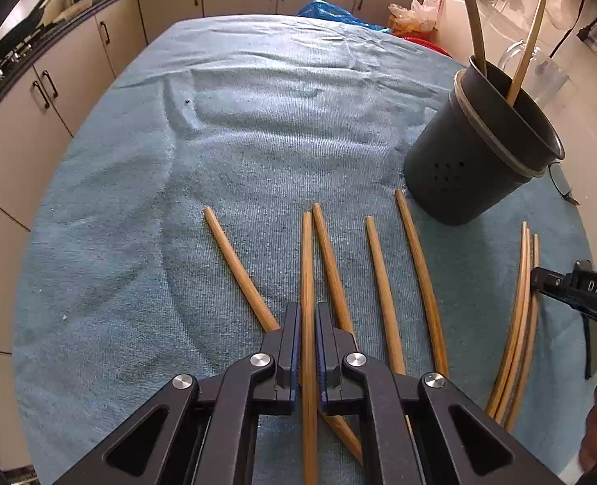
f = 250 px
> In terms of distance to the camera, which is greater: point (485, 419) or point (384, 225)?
Point (384, 225).
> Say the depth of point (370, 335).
~0.127 m.
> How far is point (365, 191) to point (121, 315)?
~0.172 m.
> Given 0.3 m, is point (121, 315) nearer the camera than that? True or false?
True.
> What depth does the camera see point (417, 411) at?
~0.060 m.
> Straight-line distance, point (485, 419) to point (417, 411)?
~0.024 m.
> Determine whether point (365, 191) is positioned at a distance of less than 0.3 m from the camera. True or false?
True.
